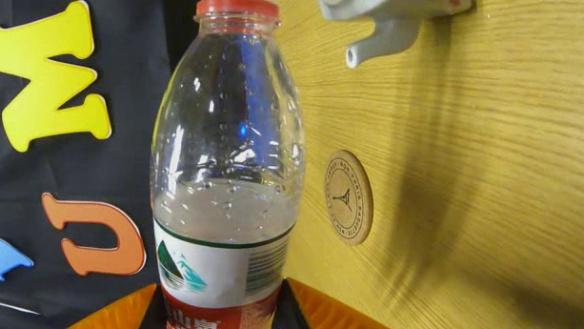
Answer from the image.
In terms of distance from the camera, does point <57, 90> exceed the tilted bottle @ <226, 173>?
Yes
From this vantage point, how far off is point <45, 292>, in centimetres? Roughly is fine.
The camera is 68 cm from point <45, 292>.
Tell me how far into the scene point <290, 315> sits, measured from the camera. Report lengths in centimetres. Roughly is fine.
Its depth is about 11 cm.
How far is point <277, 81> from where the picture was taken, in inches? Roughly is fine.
It's roughly 4 in from the lens.
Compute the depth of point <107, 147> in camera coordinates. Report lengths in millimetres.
I'd say 576 mm.
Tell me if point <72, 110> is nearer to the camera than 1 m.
Yes
